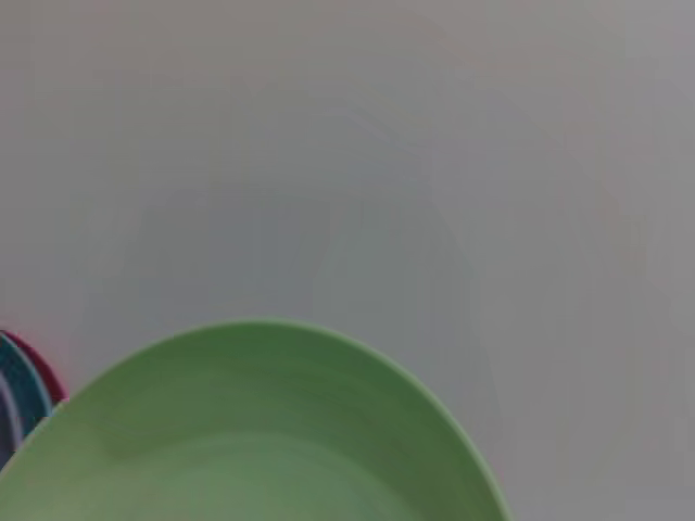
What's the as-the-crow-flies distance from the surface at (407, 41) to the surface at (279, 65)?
3.6 inches.
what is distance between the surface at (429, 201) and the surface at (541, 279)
3.4 inches.
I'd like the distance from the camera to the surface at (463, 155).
16.9 inches.
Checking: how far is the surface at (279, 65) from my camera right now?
18.2 inches.
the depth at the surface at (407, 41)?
17.6 inches.
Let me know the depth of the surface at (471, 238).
16.6 inches.
